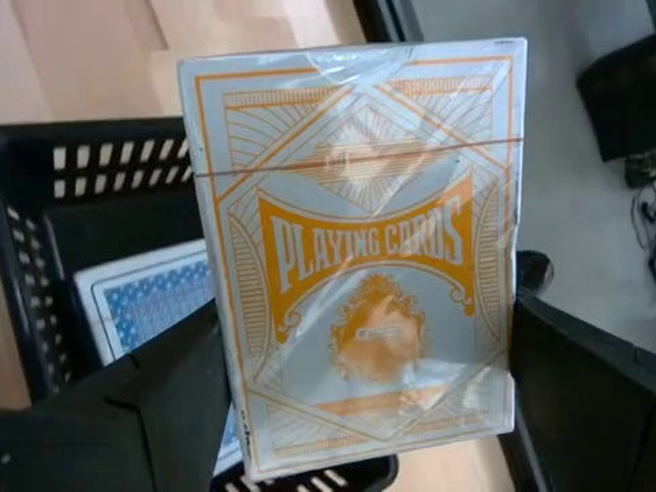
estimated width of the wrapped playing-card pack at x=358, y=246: 6 cm
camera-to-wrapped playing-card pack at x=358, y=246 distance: 9 cm
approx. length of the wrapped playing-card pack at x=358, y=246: 9 cm
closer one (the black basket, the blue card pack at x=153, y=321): the black basket
